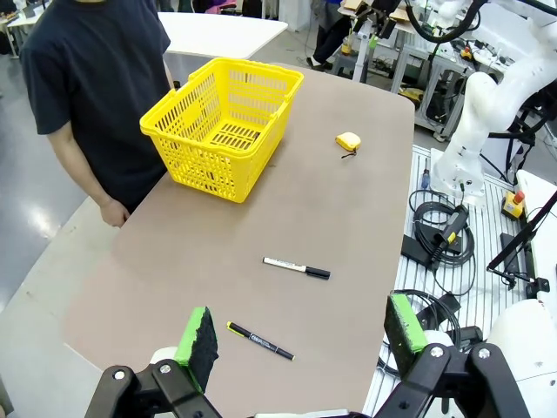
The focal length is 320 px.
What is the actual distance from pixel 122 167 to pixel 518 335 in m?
0.964

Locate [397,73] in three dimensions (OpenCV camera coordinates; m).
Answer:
(0.906, -1.044, 2.104)

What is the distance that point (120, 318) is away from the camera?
529mm

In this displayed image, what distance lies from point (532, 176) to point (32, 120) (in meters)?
3.919

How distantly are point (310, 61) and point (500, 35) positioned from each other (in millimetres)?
2008

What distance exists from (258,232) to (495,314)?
711 millimetres

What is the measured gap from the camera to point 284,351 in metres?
0.515

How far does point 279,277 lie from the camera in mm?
609

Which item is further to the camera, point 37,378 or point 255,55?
point 255,55

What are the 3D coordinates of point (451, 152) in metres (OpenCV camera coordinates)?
(0.588, -0.200, 0.942)

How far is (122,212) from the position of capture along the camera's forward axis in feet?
2.901

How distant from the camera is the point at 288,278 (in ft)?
1.997

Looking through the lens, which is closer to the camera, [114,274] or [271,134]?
[114,274]

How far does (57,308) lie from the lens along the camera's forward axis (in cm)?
135.1

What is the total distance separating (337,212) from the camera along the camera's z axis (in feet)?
2.357

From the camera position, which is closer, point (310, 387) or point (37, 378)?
point (310, 387)

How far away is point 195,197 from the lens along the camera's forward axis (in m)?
0.721

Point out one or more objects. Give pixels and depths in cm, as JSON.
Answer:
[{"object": "marker", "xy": [296, 268], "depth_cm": 62.1}]
